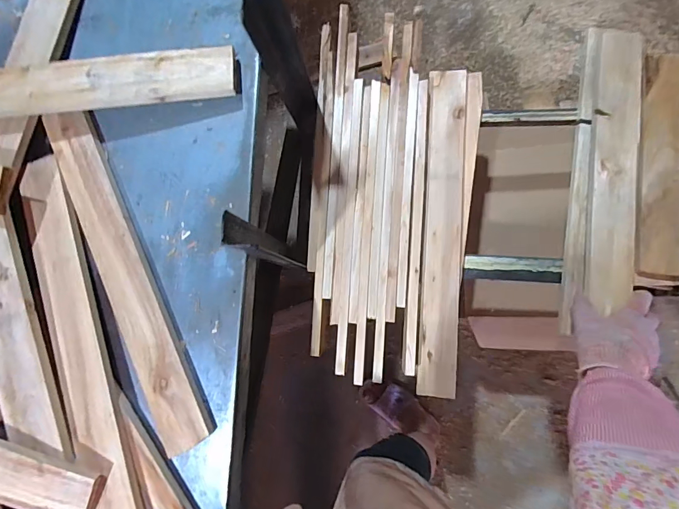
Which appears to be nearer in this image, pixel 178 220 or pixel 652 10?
pixel 178 220

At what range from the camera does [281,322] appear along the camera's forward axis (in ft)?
3.759

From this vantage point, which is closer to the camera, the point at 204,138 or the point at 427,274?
the point at 204,138

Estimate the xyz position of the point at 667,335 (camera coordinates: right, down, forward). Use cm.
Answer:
(82.7, 20.6, 107.4)

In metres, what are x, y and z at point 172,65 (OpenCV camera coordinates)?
(-0.199, -0.224, 0.463)

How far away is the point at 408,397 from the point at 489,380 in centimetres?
22.1

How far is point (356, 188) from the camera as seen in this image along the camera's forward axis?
2.140ft

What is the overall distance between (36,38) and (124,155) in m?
0.173

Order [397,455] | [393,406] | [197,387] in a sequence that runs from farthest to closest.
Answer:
[393,406]
[397,455]
[197,387]

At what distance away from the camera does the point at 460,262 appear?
66.5cm

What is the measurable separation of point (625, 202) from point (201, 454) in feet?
2.252

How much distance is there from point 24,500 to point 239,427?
253 millimetres

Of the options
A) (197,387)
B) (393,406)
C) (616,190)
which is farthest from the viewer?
(393,406)

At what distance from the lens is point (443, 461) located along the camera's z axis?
43.04 inches

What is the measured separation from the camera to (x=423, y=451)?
2.764 ft

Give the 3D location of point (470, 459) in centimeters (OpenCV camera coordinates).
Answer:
(34.1, 53.9, 107.9)

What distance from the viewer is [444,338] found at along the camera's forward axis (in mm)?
651

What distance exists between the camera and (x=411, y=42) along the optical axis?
649 millimetres

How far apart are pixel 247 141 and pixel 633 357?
550 mm

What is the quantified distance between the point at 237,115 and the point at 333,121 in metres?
0.210

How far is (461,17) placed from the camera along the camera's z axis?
3.728ft

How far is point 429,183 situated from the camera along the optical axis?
2.179 ft

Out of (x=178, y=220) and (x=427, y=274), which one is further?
(x=427, y=274)
